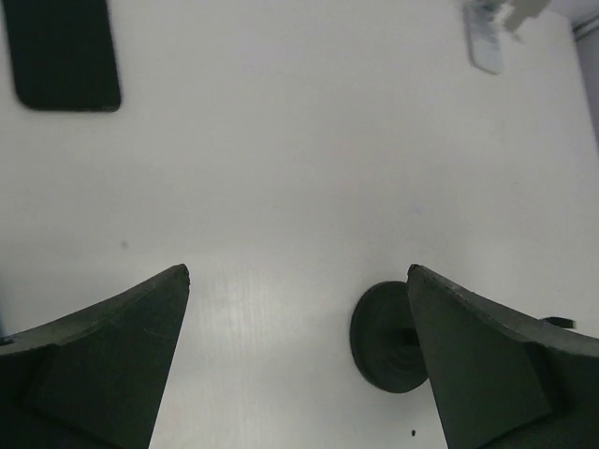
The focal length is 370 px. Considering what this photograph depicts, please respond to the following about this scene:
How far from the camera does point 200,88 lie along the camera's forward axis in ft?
1.090

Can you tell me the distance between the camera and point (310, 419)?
32.9cm

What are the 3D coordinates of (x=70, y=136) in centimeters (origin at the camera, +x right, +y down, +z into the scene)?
(-17.6, -7.2, 27.7)

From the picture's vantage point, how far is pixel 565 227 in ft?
1.909

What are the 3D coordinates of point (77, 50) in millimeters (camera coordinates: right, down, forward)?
(-175, -140, 283)

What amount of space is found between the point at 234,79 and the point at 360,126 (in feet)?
0.488

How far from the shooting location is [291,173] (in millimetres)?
362

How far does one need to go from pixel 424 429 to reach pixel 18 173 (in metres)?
0.436

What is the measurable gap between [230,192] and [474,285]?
32.7cm

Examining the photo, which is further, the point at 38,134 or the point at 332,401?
the point at 332,401

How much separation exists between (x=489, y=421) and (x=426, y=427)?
357 millimetres

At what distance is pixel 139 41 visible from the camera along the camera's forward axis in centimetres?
31.3

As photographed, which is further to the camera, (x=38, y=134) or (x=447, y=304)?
(x=38, y=134)

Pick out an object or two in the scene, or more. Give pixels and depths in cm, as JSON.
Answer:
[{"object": "phone", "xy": [64, 56], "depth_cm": 27.8}]

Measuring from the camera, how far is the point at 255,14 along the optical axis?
373 millimetres

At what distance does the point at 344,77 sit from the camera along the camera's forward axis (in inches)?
16.36

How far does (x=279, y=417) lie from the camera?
31.6 cm

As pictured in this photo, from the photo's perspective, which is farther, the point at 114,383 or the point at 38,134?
the point at 38,134
